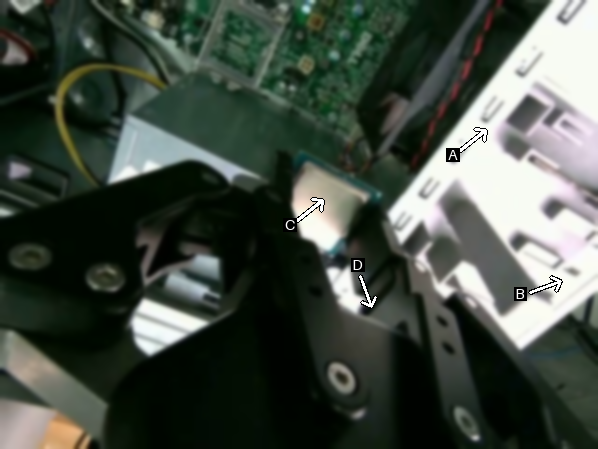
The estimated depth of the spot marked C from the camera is 15 centimeters.
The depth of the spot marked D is 13 centimeters.
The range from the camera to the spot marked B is 44 centimeters.
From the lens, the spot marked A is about 17 centimeters away.
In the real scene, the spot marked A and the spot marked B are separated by 37 centimeters, point to point.
